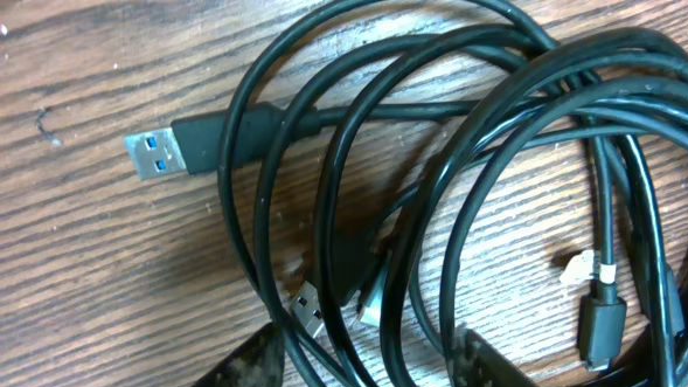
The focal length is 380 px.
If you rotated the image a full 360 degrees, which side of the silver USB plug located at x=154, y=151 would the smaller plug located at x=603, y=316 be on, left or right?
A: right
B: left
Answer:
A
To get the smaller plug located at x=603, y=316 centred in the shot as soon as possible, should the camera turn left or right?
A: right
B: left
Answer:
A
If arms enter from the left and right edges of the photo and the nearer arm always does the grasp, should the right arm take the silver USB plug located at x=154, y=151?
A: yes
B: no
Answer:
B
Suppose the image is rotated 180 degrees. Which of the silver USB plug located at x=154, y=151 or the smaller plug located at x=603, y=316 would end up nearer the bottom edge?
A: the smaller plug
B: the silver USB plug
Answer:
B
